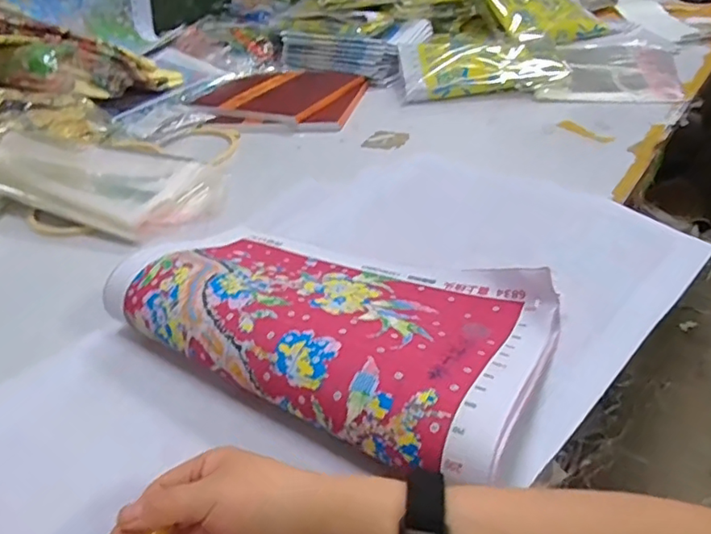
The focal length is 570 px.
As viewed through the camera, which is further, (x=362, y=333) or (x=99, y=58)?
(x=99, y=58)

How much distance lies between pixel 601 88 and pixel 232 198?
0.71 metres

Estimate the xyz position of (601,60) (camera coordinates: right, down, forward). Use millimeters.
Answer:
(514, -430, 1194)

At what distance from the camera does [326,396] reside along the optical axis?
44.0 centimetres

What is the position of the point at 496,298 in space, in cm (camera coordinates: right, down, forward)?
(14.4, 3.2, 58.7)

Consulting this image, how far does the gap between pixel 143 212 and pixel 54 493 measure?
42.6 centimetres

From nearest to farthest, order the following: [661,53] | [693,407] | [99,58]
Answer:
[99,58]
[661,53]
[693,407]

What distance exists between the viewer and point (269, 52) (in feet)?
4.35

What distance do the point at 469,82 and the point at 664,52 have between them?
44.7 cm

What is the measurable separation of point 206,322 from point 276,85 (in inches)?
32.35

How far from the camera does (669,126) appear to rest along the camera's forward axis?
0.93 metres

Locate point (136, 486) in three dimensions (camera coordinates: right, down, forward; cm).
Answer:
(-17.8, 17.9, 46.6)

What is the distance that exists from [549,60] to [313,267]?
69.1 centimetres

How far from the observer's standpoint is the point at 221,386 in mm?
538

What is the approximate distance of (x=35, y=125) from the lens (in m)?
0.93

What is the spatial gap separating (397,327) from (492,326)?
0.10m

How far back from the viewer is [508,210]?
814 mm

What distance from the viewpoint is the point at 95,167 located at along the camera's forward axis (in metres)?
0.85

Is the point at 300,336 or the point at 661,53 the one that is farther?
the point at 661,53

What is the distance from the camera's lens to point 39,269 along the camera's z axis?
2.437 feet

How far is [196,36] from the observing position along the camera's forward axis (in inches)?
52.48

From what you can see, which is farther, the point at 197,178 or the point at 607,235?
the point at 197,178

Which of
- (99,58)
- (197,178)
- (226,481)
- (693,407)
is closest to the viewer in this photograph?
(226,481)
